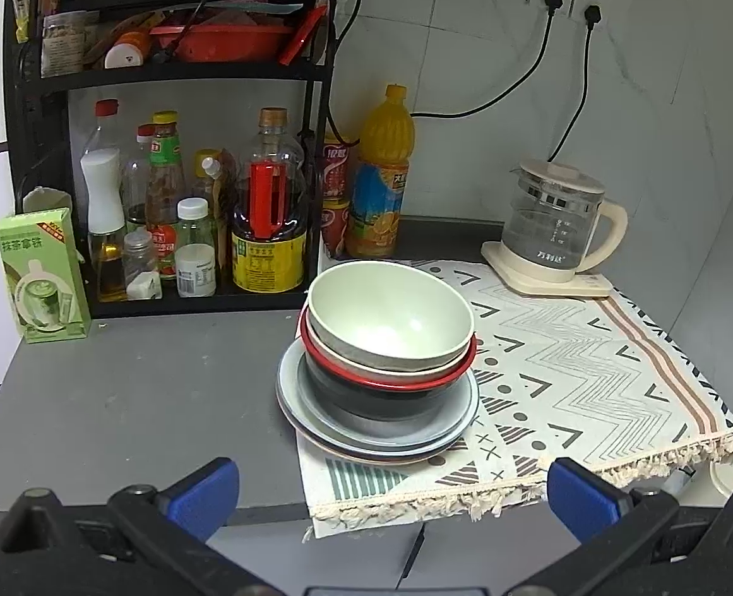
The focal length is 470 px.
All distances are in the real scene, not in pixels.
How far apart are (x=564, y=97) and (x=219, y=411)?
759 millimetres

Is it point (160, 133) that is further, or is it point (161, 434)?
point (160, 133)

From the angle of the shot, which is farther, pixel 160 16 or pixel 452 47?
pixel 452 47

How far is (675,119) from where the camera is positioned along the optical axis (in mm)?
815

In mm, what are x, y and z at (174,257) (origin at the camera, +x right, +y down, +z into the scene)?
(-247, -56, 572)

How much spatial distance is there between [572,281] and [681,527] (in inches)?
29.17

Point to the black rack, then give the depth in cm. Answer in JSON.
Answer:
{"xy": [172, 71], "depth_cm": 44.4}

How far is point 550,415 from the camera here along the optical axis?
50.1 centimetres

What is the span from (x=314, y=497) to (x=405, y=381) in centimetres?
13.1

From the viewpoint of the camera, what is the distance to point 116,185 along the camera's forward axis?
0.507 meters

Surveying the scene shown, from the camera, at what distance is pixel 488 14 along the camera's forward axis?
2.107 ft

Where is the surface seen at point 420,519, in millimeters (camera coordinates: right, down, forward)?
(49, 205, 402)

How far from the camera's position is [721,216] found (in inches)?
39.94

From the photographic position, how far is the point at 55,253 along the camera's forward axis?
445 mm

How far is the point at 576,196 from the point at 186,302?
57.1cm

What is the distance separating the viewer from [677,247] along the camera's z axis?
1.039 meters

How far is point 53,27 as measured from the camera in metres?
0.394

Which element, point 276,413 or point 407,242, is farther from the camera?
point 407,242
